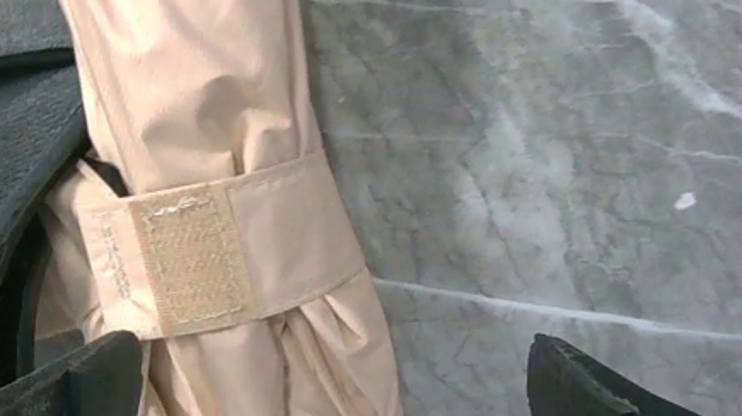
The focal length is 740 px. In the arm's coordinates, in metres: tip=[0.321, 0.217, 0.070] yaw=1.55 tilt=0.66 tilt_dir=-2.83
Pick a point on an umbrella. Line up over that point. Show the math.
Umbrella: pixel (197, 111)
Spot straight below the gripper: (362, 315)
Gap right in the image ≈ -0.028 m
Gap up in the image ≈ 0.046 m
Image right, in the arm's axes = (cos(yaw), sin(yaw)) = (cos(1.55), sin(1.55)) = (0.021, 1.000)
Image up, in the arm's axes = (-sin(yaw), cos(yaw)) = (-1.000, 0.021)
Move = gap right × image right + gap up × image up = -0.028 × (0.021, 1.000) + 0.046 × (-1.000, 0.021) = (-0.047, -0.027) m
Target = tip + move = (0.321, 0.217) + (-0.047, -0.027) = (0.274, 0.190) m
Length of the move = √((-0.047)² + (-0.027)²) = 0.054 m
Lined up before moving (within 0.02 m)? 0.054 ≥ 0.02, so no
